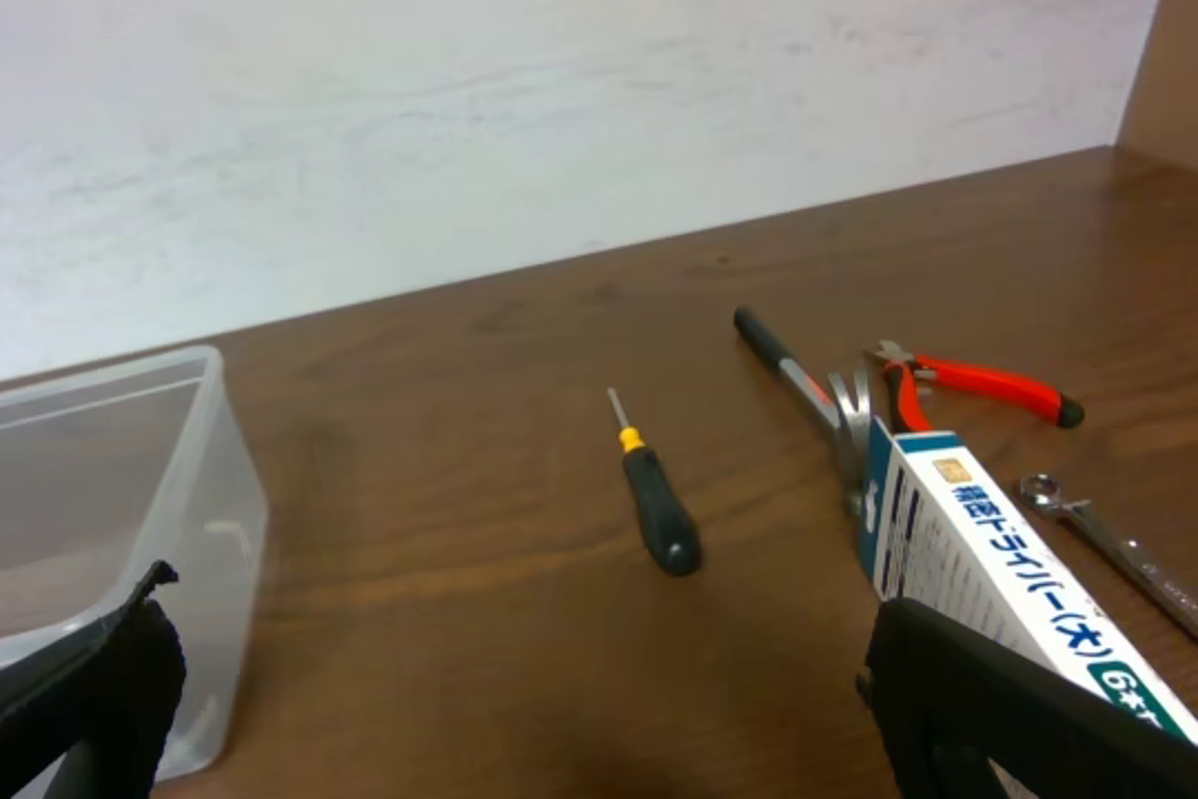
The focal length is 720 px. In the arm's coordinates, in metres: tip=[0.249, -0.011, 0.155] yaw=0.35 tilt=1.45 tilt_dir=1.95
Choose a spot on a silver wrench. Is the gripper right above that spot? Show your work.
Silver wrench: at (1123, 551)
Spot straight below the gripper: below the image
Gap right in the image ≈ 0.202 m
Gap up in the image ≈ 0.141 m
Image right, in the arm's axes = (cos(yaw), sin(yaw)) = (cos(0.35), sin(0.35)) = (0.939, 0.343)
Image up, in the arm's axes = (-sin(yaw), cos(yaw)) = (-0.343, 0.939)
Move = gap right * image right + gap up * image up = 0.202 * (0.939, 0.343) + 0.141 * (-0.343, 0.939) = (0.141, 0.202) m
Target = tip + move = (0.249, -0.011) + (0.141, 0.202) = (0.390, 0.191) m
Length of the move = sqrt(0.141^2 + 0.202^2) = 0.246 m
Lined up (within 0.02 m)? 0.246 >= 0.02, so no
